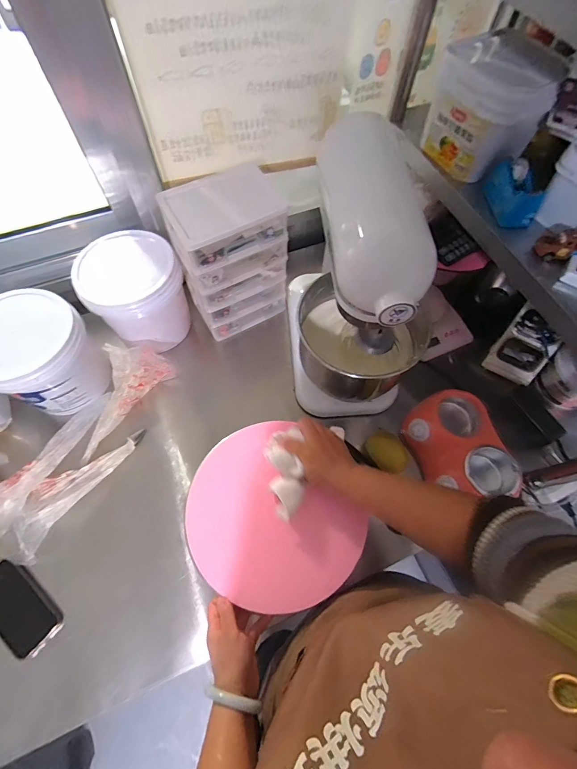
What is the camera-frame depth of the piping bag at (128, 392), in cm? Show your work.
Edges: (174, 370), (81, 464)
True size across the line of sight ≈ 27.8 cm
Size in pixels = √((174 - 81)² + (464 - 370)²) = 132 px
Focal length ≈ 350 px
Depth = focal length · true size / size in pixels = 350 · 27.8 / 132 = 73.7 cm
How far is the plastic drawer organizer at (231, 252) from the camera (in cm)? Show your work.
Edges: (211, 175), (266, 320)
True size across the line of sight ≈ 33.1 cm
Size in pixels = √((266 - 211)² + (320 - 175)²) = 155 px
Depth = focal length · true size / size in pixels = 350 · 33.1 / 155 = 74.7 cm
